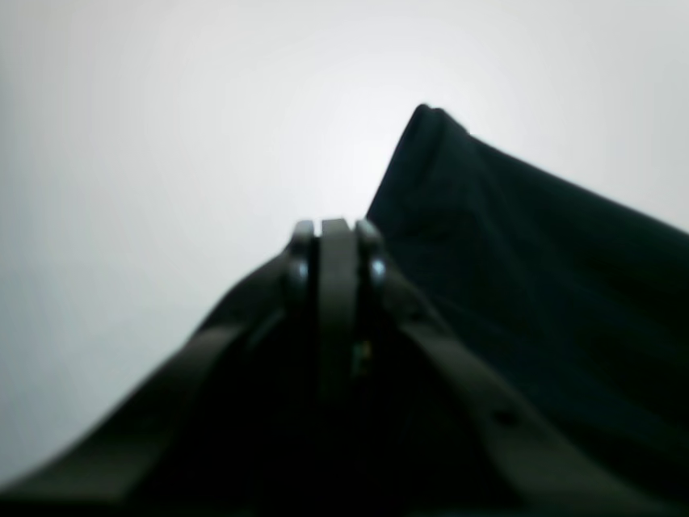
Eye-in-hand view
**Question:** What's the z-distance of the spot at pixel x=321, y=180 from the camera in m?
**Answer:** about 0.20 m

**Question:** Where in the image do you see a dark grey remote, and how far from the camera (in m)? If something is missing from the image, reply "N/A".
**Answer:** N/A

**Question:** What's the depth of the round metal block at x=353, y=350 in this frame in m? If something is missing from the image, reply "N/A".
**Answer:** N/A

**Question:** Give the depth of the cloth at x=565, y=287 relative to the camera. (Unit: m)
If something is missing from the image, reply "N/A".
**Answer:** about 0.20 m

